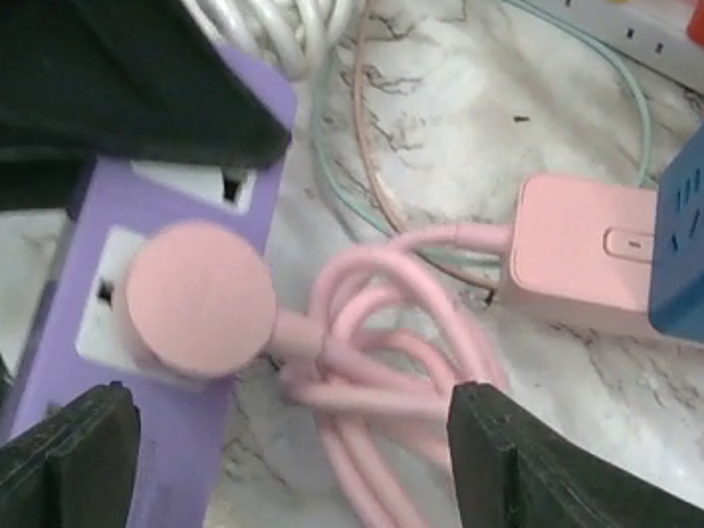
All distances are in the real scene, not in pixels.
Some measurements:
The estimated distance from pixel (375, 239) to pixel (219, 485) is 11.7 cm.
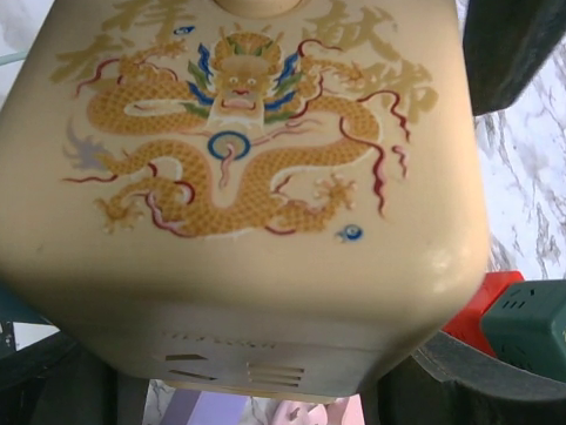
The estimated distance from pixel (121, 384) to pixel (545, 278) is 53.2 cm.
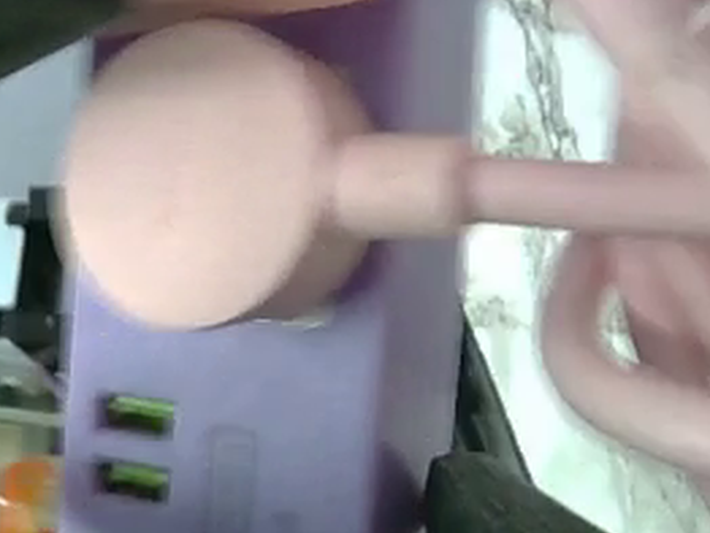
The estimated distance from pixel (144, 179) to pixel (478, 204) is 3.7 cm.
